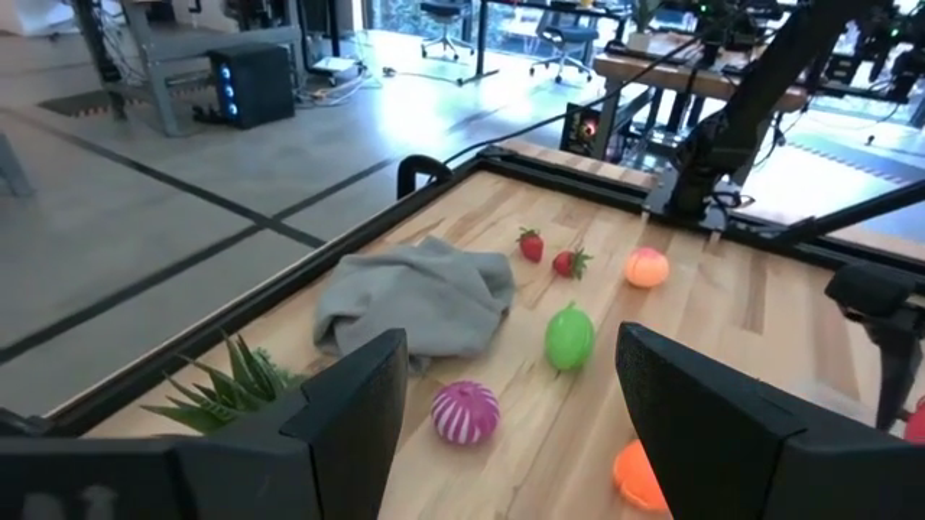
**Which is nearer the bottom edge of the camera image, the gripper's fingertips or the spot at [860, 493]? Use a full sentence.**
The spot at [860, 493] is closer to the bottom edge than the gripper's fingertips.

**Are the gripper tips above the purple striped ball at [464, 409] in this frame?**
Yes.

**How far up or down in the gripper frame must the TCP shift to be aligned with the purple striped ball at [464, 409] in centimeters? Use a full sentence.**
The vertical component of the purple striped ball at [464, 409]'s offset from the gripper axis, in the wrist image, is 18.2 centimetres down.

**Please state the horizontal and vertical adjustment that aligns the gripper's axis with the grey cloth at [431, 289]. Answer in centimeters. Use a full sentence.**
The alignment correction needed for the grey cloth at [431, 289] in the end effector's frame is 4.8 centimetres to the left and 13.3 centimetres down.

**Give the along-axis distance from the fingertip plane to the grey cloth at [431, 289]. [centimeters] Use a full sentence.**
Along the gripper's pointing direction, the grey cloth at [431, 289] lies ahead of the fingertips by 34.8 centimetres.

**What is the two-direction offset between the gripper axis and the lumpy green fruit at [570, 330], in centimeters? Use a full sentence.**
The sideways and vertical offset from the gripper's axis to the lumpy green fruit at [570, 330] is 8.9 centimetres to the right and 16.2 centimetres down.

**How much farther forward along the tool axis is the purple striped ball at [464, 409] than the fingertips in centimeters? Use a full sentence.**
Measured along the approach axis, the fingertips are short of the purple striped ball at [464, 409] by 21.7 centimetres.

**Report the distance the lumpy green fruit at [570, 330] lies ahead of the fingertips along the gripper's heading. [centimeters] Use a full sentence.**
Counting only the direction the gripper points, the lumpy green fruit at [570, 330] is ahead of the jaw tips by 31.5 centimetres.

